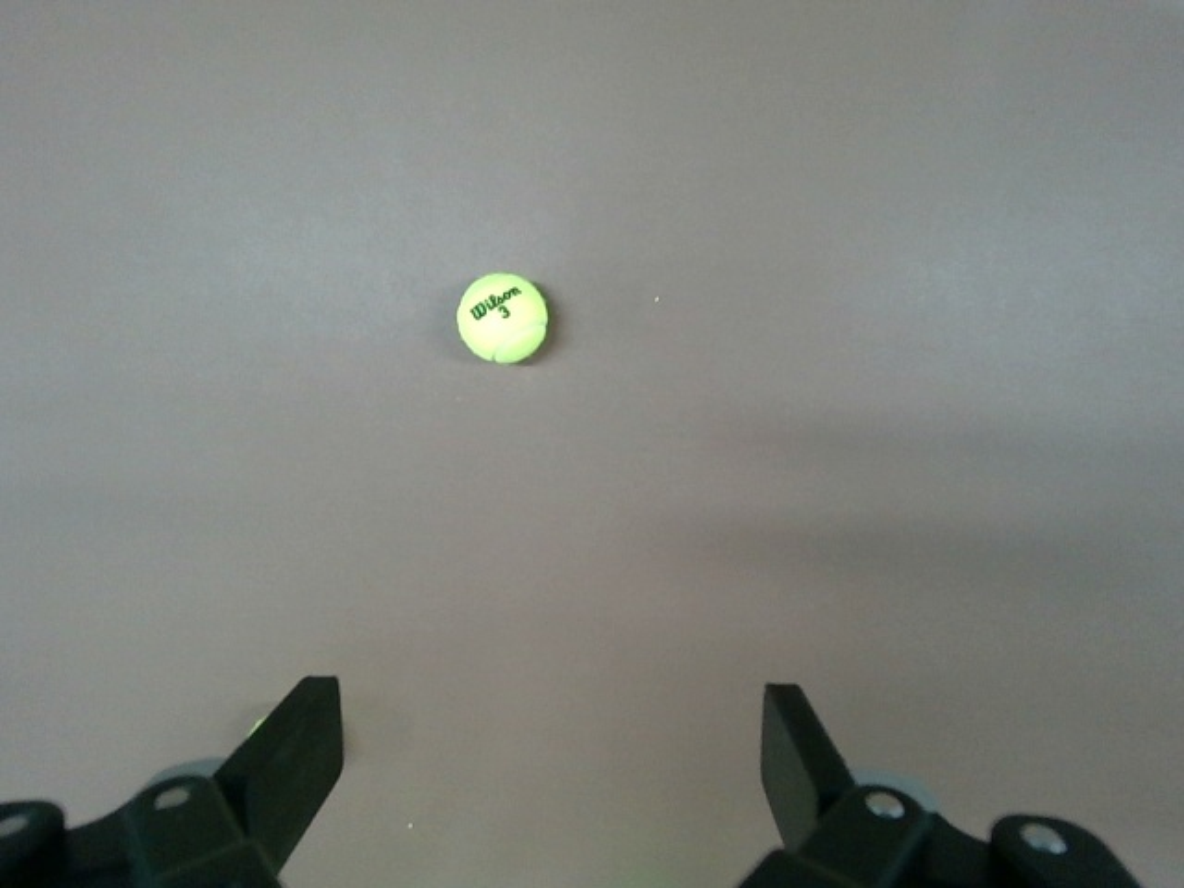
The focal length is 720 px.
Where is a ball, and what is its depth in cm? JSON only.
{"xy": [504, 309], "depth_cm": 53.1}
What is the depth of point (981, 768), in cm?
64.0
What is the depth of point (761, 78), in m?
0.56
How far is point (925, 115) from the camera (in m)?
0.56
